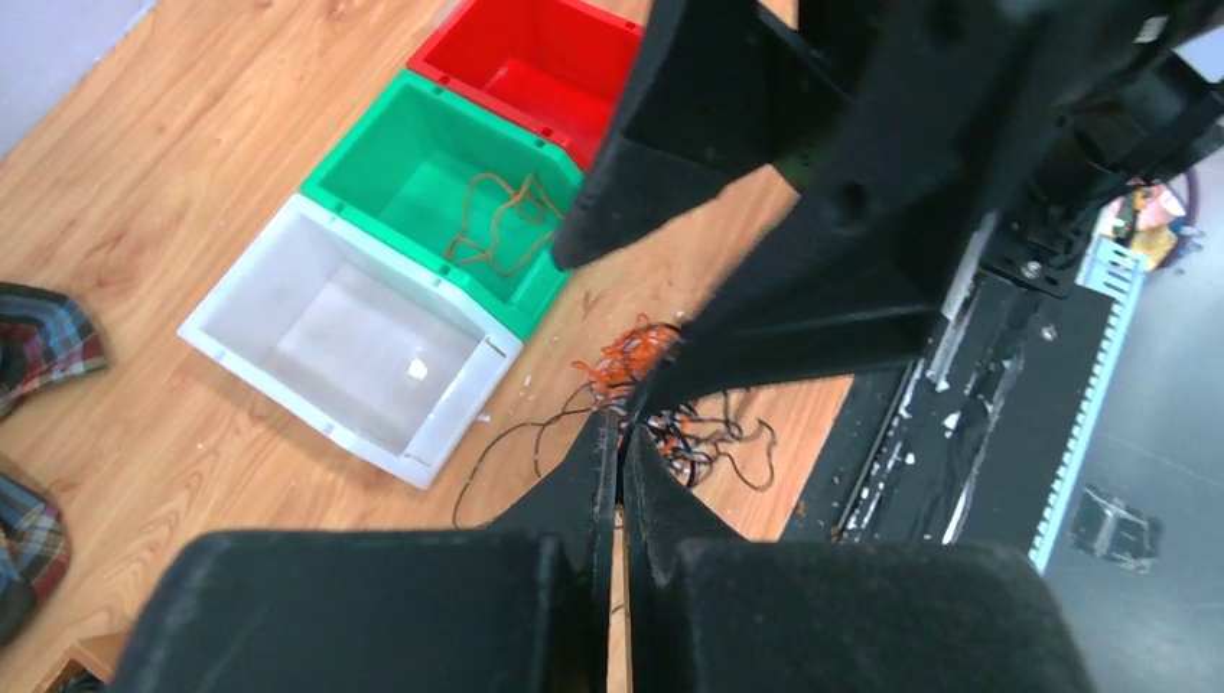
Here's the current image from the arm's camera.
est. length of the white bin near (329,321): 187 mm
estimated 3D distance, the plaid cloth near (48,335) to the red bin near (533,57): 438 mm
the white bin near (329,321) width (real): 120 mm
